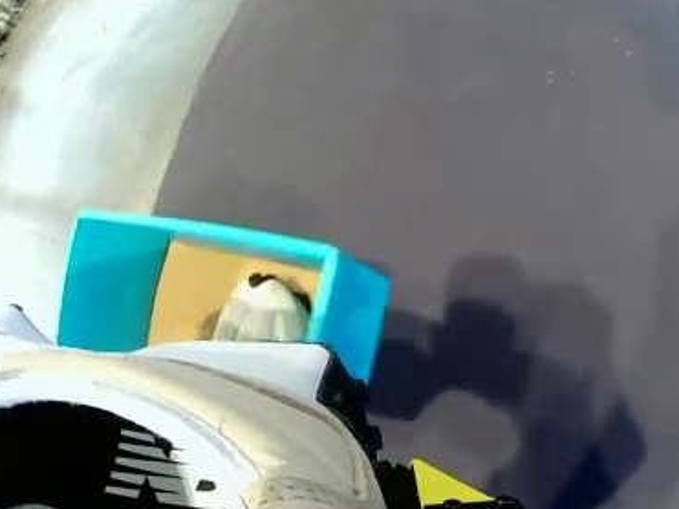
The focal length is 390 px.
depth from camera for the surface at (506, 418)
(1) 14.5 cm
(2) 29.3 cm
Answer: (2) 29.3 cm
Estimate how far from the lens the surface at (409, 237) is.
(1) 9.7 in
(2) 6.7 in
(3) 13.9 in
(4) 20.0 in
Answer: (3) 13.9 in
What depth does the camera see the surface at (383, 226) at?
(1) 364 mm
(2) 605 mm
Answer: (1) 364 mm
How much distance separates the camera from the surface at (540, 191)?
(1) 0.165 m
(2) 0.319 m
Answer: (2) 0.319 m
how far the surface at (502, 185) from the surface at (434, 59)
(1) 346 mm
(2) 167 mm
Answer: (2) 167 mm
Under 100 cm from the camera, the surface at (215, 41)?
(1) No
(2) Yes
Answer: (1) No
